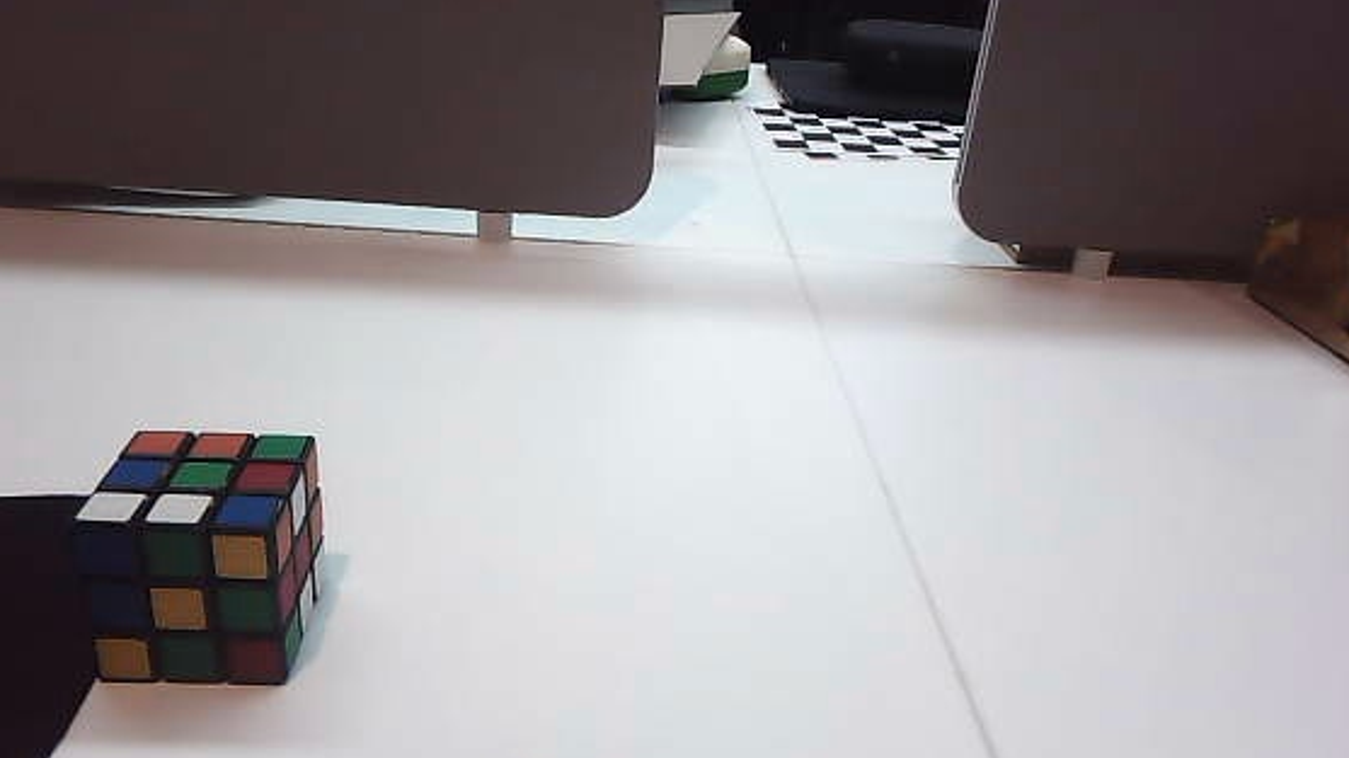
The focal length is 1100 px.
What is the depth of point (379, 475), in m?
0.459
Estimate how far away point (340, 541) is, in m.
0.416
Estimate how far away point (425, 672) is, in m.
0.354
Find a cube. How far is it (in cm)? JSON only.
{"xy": [194, 538], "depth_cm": 31.9}
